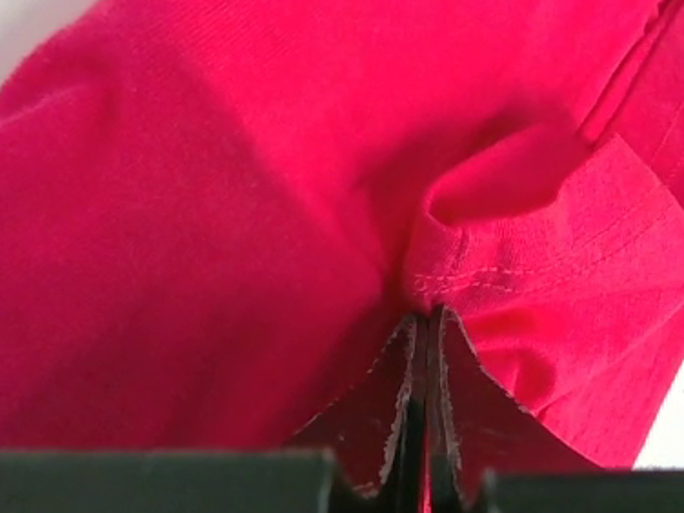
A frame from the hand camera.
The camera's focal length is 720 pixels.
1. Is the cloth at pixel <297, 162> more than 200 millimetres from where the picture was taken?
no
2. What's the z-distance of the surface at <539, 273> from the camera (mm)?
The surface at <539, 273> sits about 155 millimetres away.
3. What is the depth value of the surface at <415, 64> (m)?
The depth is 0.137 metres.
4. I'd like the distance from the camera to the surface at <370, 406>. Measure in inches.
It's roughly 3.7 inches from the lens.
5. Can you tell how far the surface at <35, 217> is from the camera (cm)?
It's about 9.6 centimetres away.
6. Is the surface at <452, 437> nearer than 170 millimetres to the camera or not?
yes
